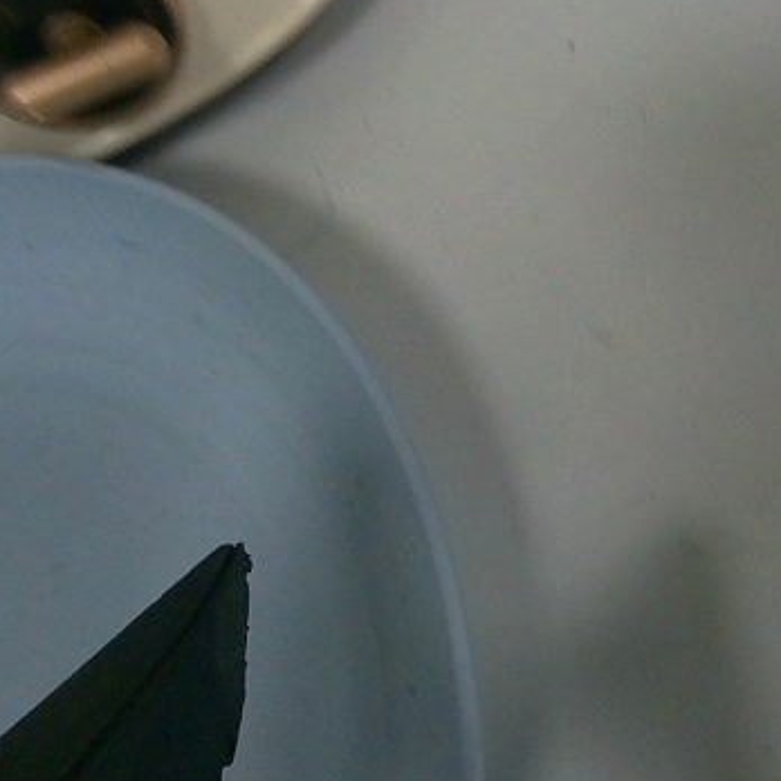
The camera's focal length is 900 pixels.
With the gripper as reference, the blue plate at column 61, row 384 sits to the left.
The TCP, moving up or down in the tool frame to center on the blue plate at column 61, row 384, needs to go 2.5 cm down.
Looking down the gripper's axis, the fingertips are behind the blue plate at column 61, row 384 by 7.4 cm.
